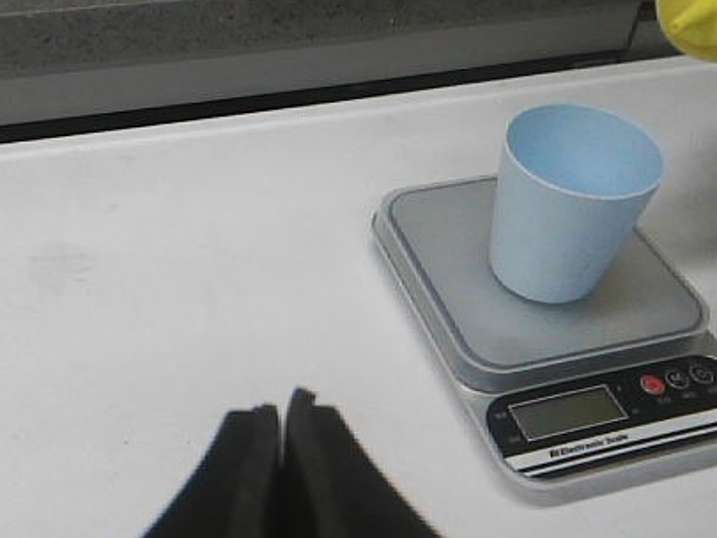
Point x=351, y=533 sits 8.5 centimetres from the camera.
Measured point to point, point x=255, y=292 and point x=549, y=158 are 17.9 centimetres apart.
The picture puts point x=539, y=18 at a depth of 68.4 centimetres.
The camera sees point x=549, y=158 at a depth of 46.6 centimetres.
